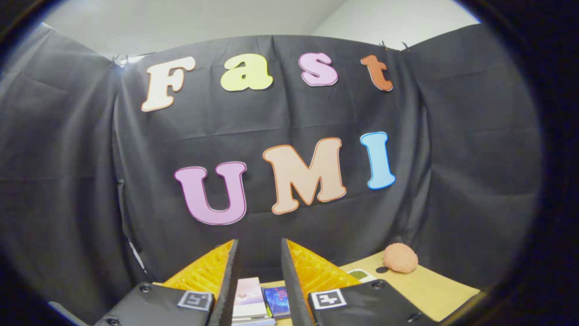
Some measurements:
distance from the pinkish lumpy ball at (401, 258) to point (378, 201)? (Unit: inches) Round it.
It's about 16 in.
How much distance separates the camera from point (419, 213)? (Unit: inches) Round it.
I'd say 39 in.
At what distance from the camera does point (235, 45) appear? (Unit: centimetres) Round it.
Looks like 81 cm.
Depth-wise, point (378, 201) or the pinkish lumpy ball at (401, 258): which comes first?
That would be the pinkish lumpy ball at (401, 258).
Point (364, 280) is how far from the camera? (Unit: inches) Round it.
It's about 24 in away.
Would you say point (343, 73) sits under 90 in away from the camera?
yes
